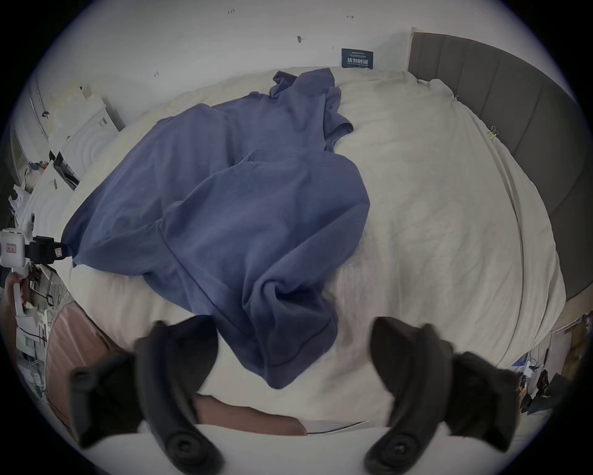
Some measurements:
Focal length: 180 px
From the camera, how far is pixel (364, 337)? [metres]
0.108

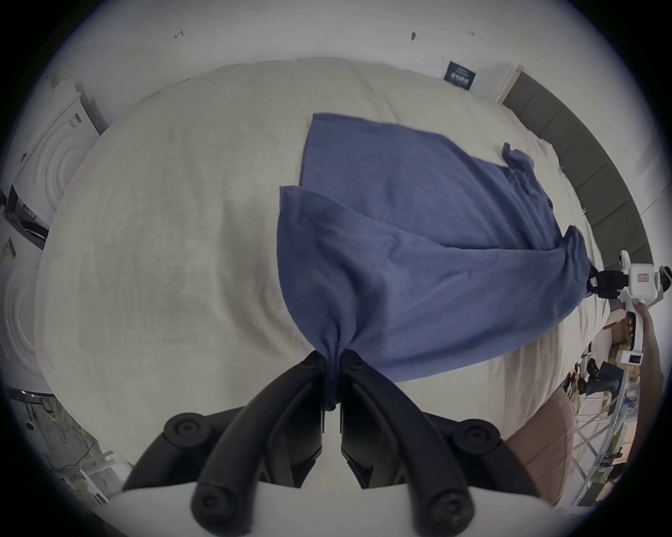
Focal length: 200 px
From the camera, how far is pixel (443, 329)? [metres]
0.175

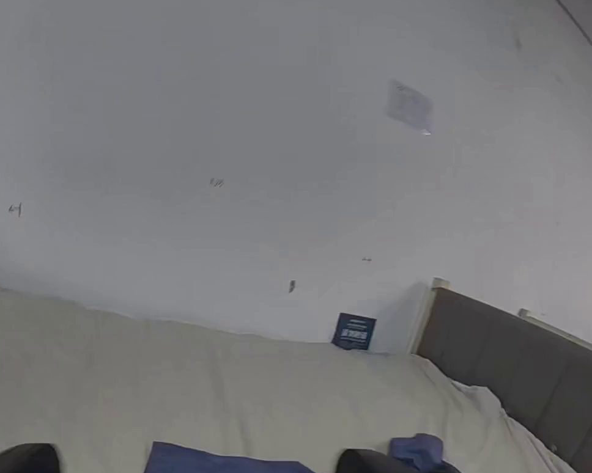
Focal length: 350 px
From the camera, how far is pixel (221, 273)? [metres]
1.114

